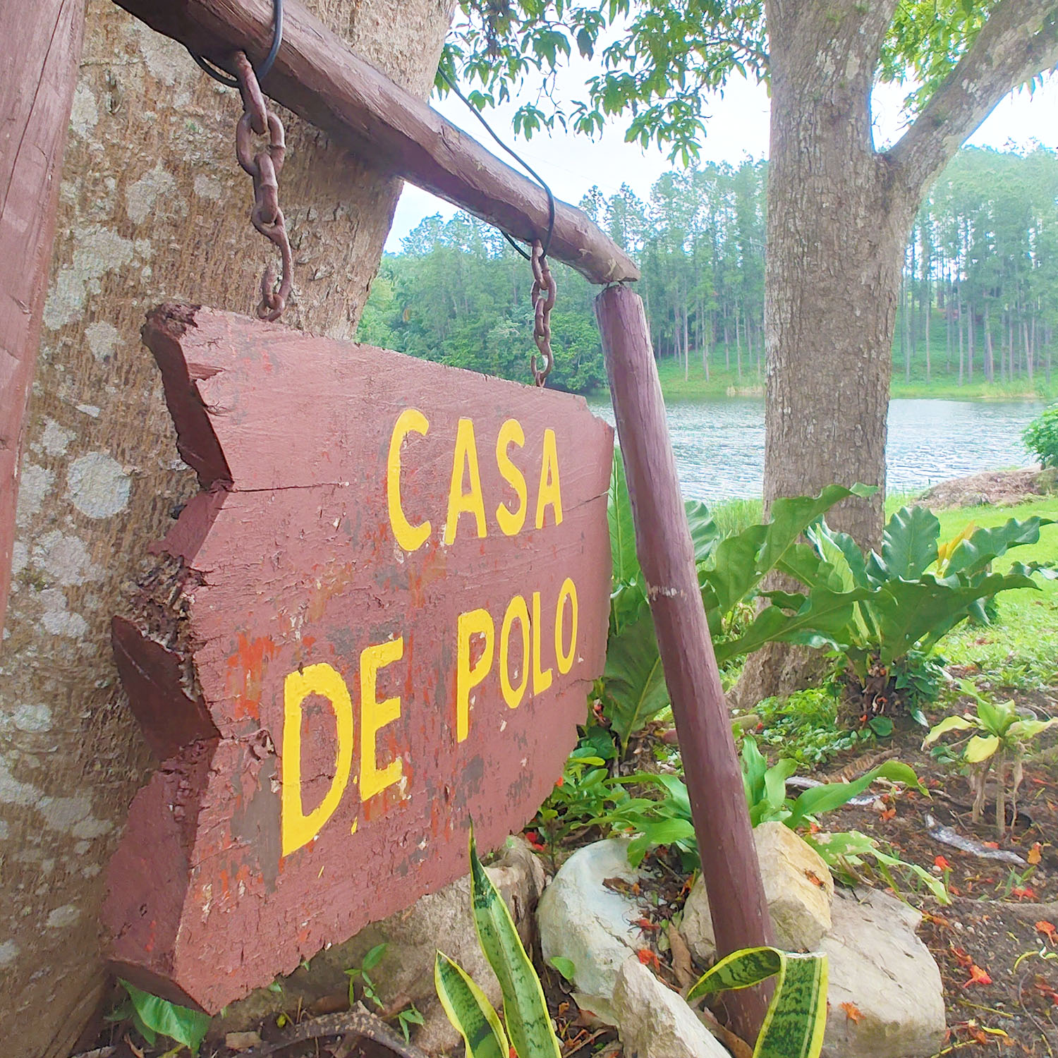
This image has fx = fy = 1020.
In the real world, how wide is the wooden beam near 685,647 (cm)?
7.1 cm, roughly.
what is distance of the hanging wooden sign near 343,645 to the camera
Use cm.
The depth is 97.6 cm.
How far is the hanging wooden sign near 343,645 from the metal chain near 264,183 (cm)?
I'd say 43.8 cm.
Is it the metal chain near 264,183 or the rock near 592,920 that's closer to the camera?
That's the metal chain.
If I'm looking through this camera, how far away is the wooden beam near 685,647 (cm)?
Its depth is about 152.0 cm.
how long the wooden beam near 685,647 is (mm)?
1140 mm.
